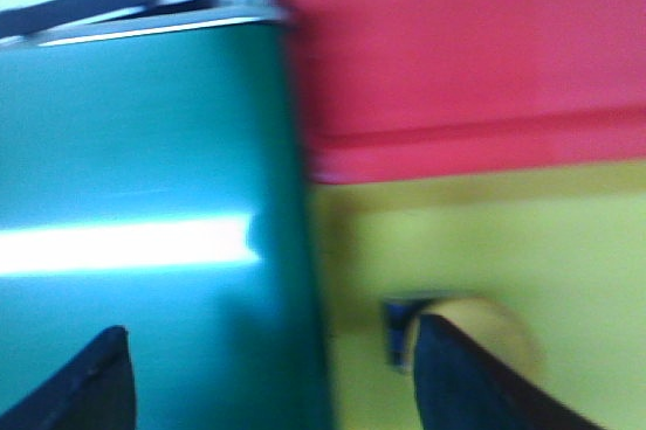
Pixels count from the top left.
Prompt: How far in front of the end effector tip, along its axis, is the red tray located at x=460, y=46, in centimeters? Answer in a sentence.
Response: Moving straight along its axis, the tool tip reaches the level of the red tray located at x=460, y=46 after 16 centimetres.

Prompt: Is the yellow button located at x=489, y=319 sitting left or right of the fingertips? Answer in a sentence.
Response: To grasp the yellow button located at x=489, y=319, the jaws have to slide right.

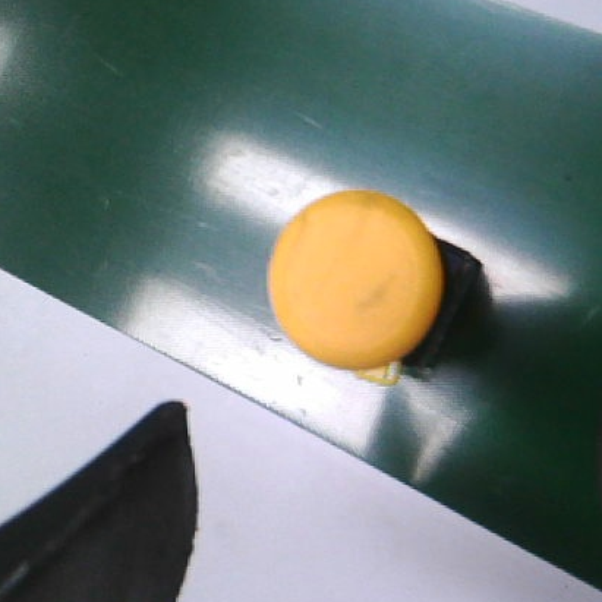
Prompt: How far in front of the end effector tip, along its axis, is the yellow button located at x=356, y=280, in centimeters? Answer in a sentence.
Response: Moving straight along its axis, the tool tip reaches the level of the yellow button located at x=356, y=280 after 4 centimetres.

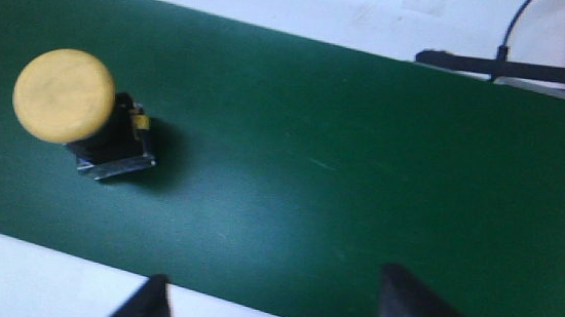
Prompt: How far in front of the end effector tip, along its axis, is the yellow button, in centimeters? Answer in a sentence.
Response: Moving straight along its axis, the tool tip reaches the level of the yellow button after 9 centimetres.

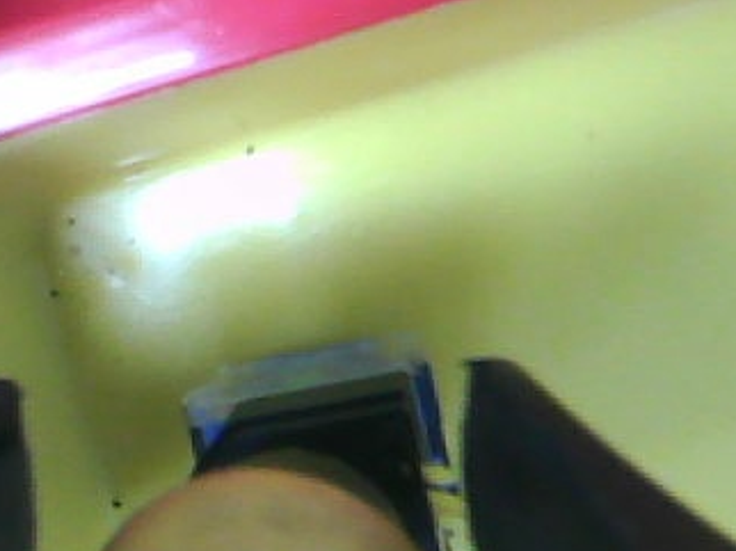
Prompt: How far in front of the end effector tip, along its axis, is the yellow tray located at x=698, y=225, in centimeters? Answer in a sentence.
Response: Moving straight along its axis, the tool tip reaches the level of the yellow tray located at x=698, y=225 after 6 centimetres.

